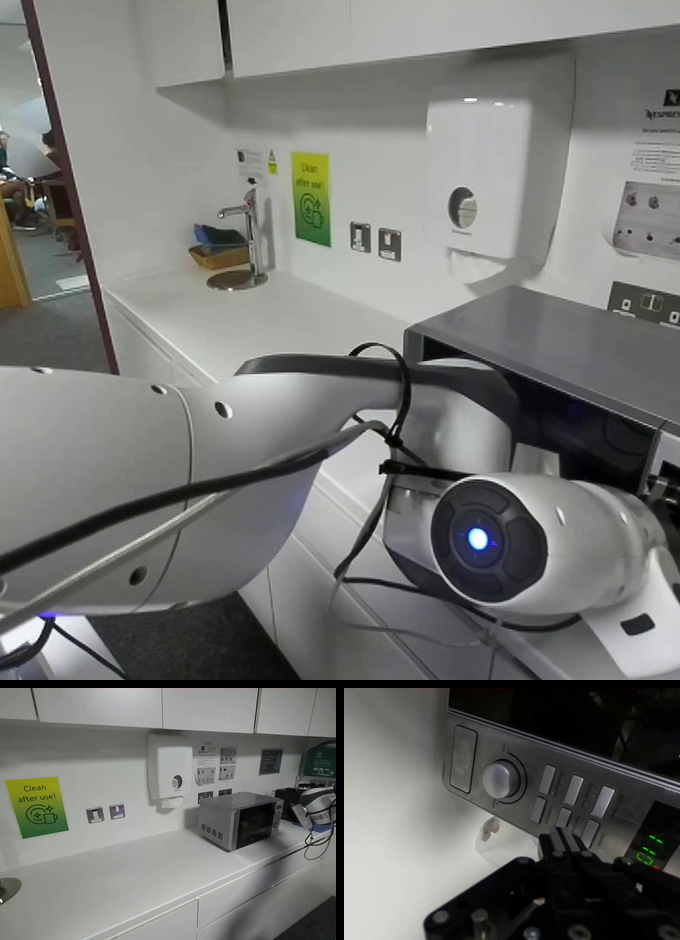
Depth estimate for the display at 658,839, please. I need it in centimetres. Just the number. 15.3
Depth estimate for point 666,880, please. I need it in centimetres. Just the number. 11.0
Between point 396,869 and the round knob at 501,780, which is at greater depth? point 396,869
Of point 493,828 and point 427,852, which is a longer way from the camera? point 493,828
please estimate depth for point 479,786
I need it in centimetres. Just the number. 22.2
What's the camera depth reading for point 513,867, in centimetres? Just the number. 11.5
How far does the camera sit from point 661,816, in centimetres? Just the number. 14.9
